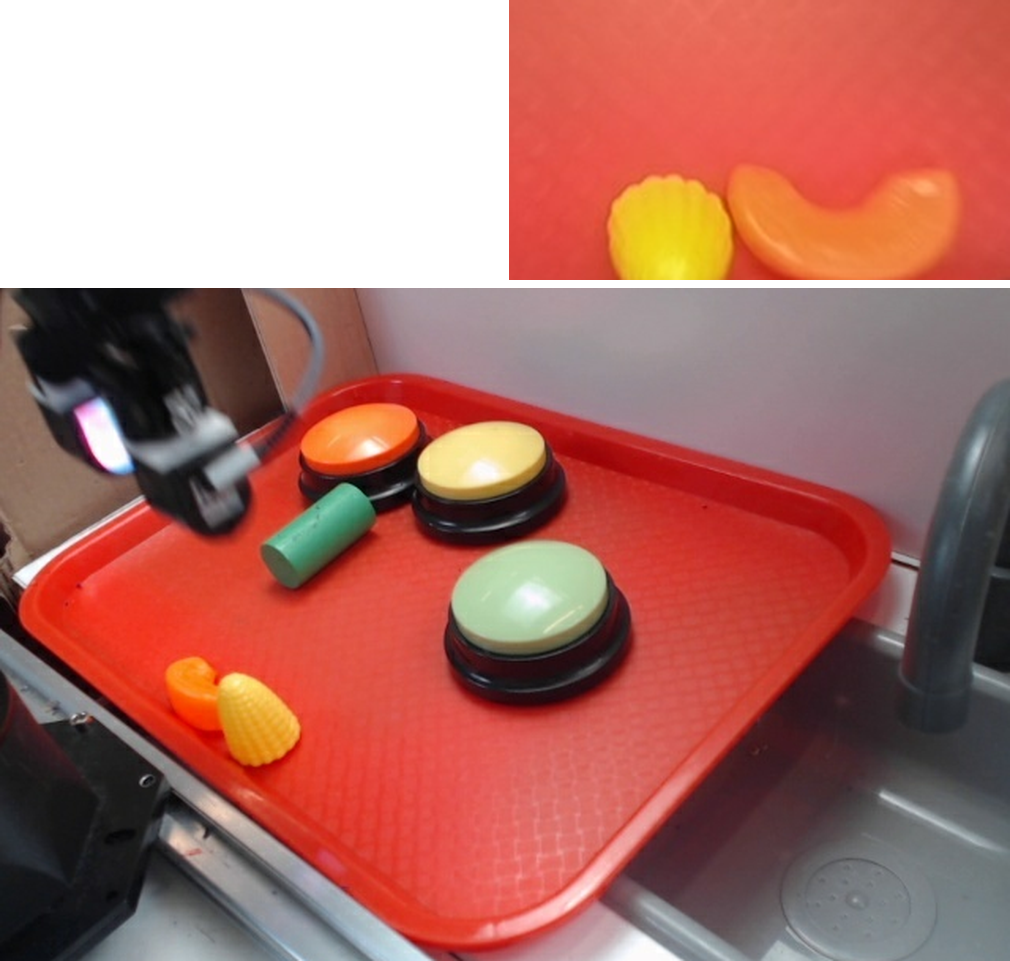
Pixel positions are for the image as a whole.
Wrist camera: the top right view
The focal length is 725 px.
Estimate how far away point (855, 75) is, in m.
0.193
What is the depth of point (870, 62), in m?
0.194
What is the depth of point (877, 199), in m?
0.189
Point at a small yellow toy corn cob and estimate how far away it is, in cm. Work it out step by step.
Position in the image: (669, 244)
Endpoints: (608, 244), (733, 244)
Size in the image = 733 - 608 = 125 px
Real size ≈ 2.9 cm
Depth = focal length * real size / size in the image = 725 * 2.9 / 125 = 16.8 cm
